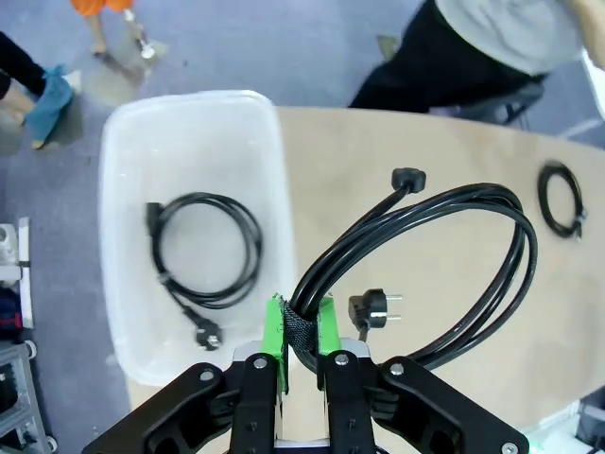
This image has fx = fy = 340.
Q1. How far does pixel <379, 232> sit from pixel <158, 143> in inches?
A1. 15.9 in

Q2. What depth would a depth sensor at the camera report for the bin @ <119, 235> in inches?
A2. 14.6 in

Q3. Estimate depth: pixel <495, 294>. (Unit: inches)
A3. 6.8 in

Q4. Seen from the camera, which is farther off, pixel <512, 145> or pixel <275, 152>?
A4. pixel <512, 145>

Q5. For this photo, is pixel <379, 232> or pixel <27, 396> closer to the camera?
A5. pixel <379, 232>

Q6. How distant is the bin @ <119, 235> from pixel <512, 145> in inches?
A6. 26.5 in

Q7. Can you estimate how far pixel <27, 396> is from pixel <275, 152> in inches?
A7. 60.2 in

